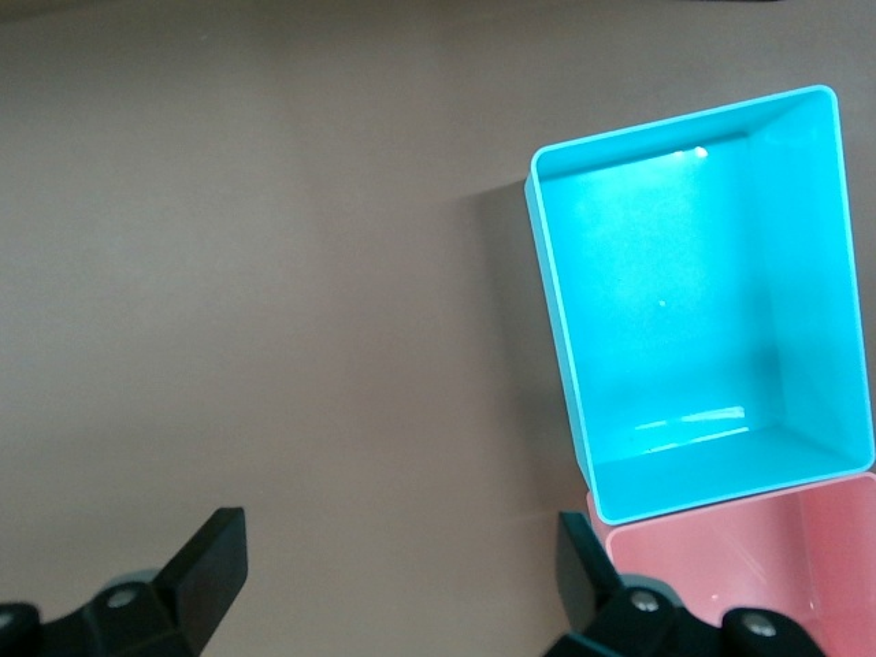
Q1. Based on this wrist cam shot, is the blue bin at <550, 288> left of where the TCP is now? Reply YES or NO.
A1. NO

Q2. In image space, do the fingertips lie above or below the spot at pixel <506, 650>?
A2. above

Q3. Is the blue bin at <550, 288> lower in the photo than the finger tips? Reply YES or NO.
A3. NO

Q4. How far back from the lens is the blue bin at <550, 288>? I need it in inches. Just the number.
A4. 18.3

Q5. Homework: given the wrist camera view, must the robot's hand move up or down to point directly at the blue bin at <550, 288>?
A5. up

